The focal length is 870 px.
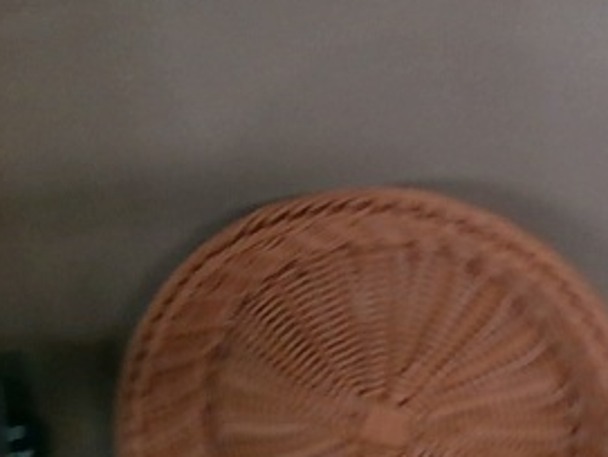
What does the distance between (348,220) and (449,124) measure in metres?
0.083

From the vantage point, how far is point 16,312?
570 mm

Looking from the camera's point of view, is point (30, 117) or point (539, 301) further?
point (30, 117)

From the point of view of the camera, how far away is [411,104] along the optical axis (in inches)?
19.09

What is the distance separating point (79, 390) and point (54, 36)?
0.215 m

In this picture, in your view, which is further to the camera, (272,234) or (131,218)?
(131,218)

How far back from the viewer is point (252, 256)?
1.572 ft

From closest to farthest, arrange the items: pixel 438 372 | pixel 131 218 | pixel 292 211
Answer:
pixel 292 211 < pixel 438 372 < pixel 131 218

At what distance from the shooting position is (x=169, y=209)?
532mm

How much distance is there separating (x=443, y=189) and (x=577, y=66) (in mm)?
101

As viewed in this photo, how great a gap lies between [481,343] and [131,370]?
0.194 m

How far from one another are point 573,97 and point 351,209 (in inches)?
5.47

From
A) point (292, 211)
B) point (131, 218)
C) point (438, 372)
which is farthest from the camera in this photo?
point (131, 218)

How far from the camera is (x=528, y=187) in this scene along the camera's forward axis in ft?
1.573

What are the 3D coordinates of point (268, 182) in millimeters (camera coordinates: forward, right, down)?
(515, -19, -26)

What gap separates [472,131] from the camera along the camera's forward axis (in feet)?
1.576

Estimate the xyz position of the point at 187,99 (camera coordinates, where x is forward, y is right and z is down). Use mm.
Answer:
(515, -64, -73)

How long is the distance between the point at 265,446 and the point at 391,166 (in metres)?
0.188

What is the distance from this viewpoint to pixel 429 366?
50.1cm

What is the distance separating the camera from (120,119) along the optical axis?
52.7 cm

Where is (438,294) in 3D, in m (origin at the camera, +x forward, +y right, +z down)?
(0.489, 0.077, 0.038)

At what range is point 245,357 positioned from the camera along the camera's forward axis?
0.527 meters

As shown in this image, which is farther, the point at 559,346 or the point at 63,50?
the point at 63,50
